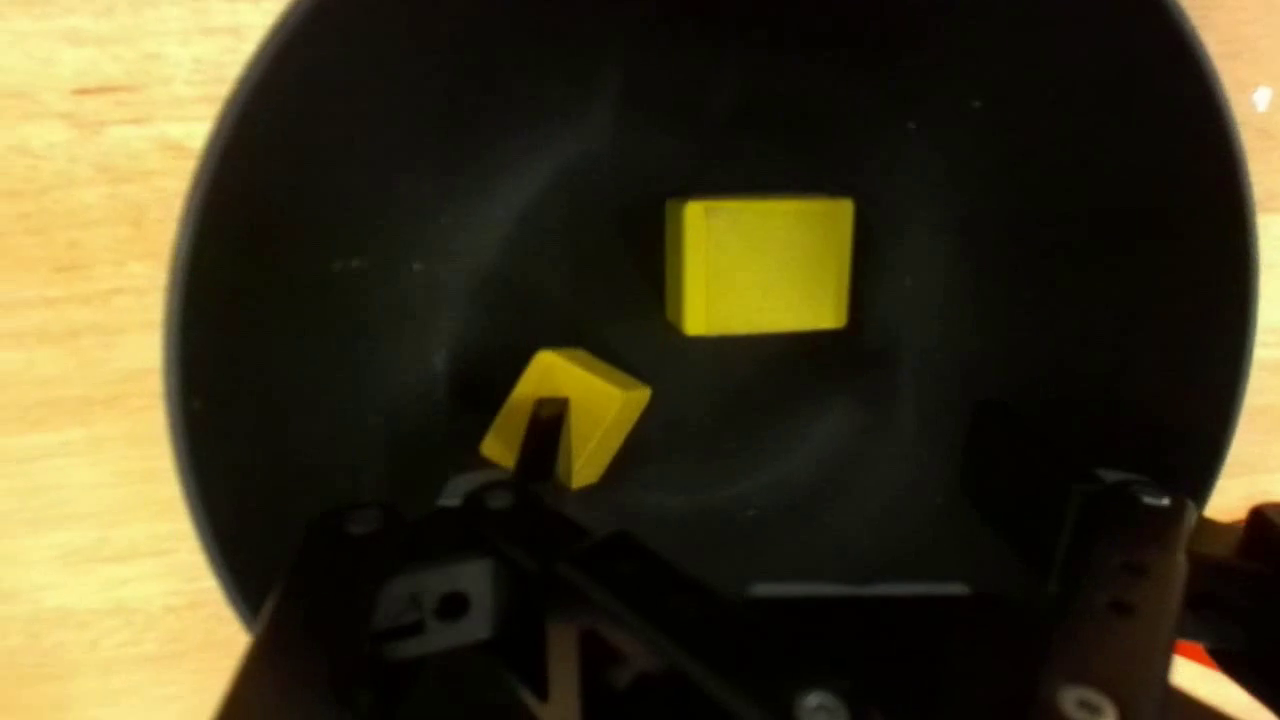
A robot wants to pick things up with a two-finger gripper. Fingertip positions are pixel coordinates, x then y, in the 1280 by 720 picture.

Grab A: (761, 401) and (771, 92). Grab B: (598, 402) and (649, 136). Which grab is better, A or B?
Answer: A

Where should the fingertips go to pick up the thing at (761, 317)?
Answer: [[741, 363], [749, 141]]

